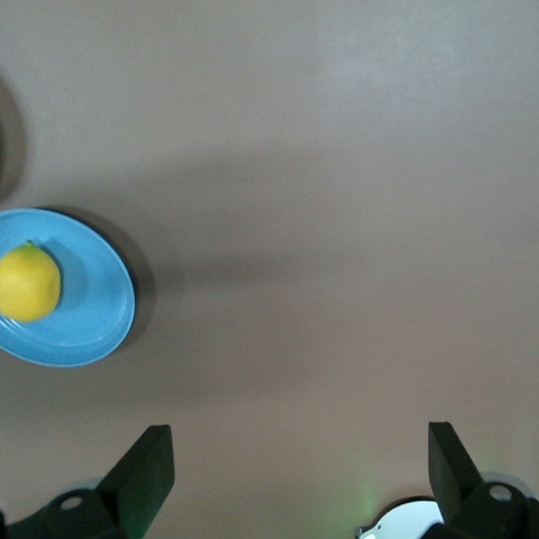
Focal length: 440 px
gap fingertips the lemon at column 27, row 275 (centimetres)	43.0
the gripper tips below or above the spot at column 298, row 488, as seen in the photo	above
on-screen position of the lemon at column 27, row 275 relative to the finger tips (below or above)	above
